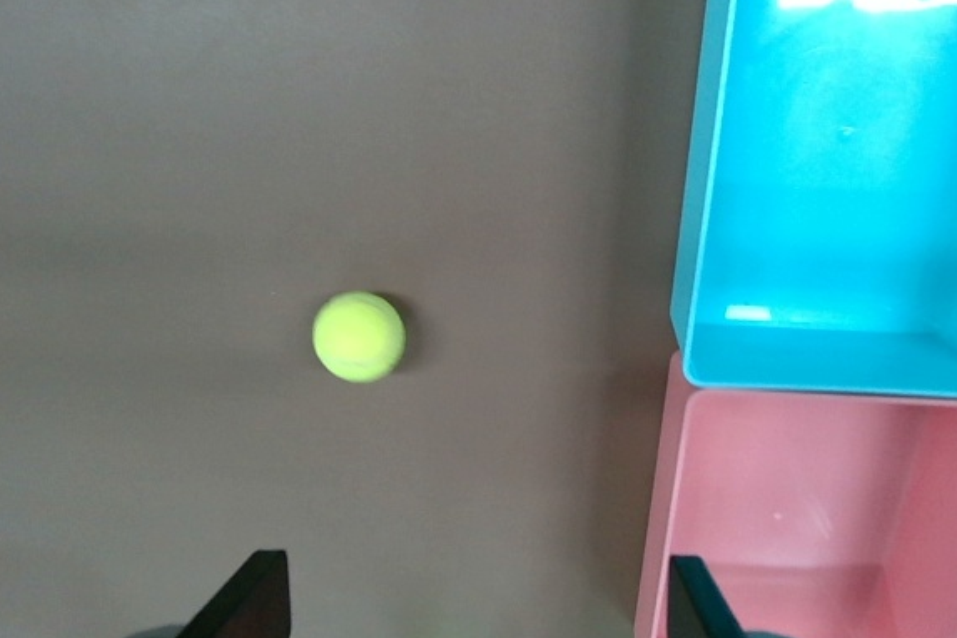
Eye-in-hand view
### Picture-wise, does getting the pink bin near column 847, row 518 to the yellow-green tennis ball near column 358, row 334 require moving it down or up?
Up.

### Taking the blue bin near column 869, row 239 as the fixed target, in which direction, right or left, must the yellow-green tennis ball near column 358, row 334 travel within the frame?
Right.

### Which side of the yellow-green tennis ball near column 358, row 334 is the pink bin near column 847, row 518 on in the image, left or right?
Right.

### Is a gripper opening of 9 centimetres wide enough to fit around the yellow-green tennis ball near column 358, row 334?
Yep.

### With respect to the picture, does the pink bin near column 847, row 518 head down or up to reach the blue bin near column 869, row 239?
Up.

